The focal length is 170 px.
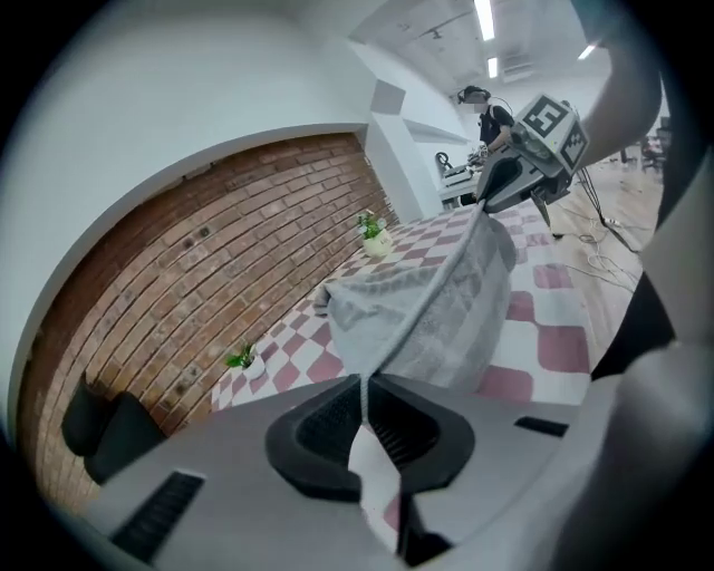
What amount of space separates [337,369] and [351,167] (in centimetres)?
109.1

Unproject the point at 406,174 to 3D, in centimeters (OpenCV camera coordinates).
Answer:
(30.1, -74.1, 95.1)

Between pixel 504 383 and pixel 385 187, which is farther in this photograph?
pixel 385 187

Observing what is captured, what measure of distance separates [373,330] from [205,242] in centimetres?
64.9

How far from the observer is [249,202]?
564 millimetres

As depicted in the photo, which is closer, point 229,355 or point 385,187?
point 229,355

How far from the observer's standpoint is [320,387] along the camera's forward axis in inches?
3.29

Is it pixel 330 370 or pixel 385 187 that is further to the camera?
pixel 385 187

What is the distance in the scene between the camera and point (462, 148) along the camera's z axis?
9.589 ft

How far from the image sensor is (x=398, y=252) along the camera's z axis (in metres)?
0.59

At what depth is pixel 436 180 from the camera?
5.714 ft

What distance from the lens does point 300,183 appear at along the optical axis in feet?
2.32

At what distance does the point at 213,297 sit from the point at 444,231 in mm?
857

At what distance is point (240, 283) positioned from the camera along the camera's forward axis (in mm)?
555

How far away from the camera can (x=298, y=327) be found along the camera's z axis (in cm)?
50.3

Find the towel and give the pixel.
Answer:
[446,300]

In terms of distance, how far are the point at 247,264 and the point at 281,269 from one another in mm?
140

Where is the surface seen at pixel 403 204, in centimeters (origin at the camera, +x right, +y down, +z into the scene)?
(30.2, -58.8, 108.9)
